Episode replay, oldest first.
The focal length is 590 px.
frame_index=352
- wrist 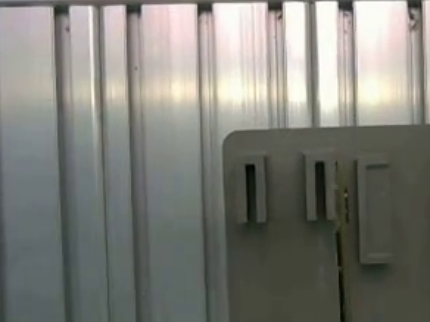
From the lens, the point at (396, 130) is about 31 centimetres away.
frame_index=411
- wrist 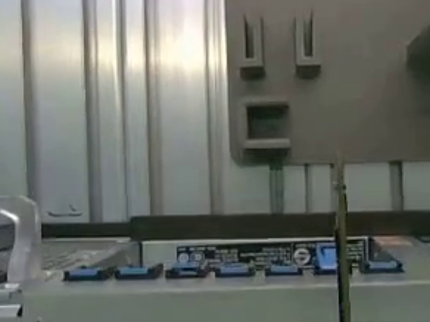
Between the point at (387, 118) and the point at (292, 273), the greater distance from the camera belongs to the point at (387, 118).
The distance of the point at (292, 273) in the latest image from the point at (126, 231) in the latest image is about 18 centimetres.
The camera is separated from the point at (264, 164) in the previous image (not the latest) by 30 centimetres.
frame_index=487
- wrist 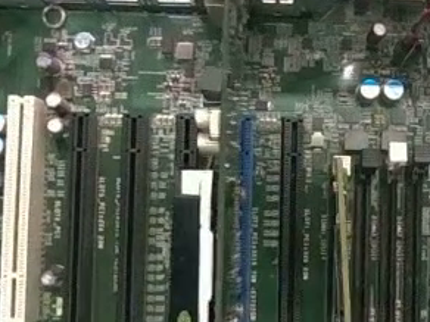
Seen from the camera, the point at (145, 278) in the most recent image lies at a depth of 23 centimetres.
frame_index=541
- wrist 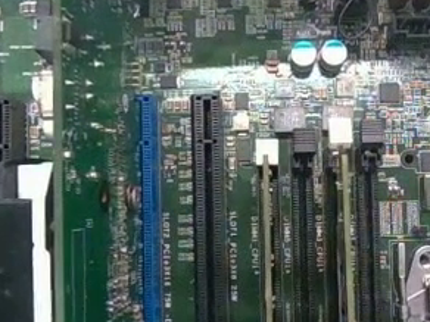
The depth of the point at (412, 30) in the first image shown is 33 centimetres.
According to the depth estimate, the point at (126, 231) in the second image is 39 centimetres from the camera.
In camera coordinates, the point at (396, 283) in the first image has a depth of 31 centimetres.
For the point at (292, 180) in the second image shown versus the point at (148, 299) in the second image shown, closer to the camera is the point at (148, 299) in the second image shown.
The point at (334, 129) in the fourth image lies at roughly 17 centimetres from the camera.
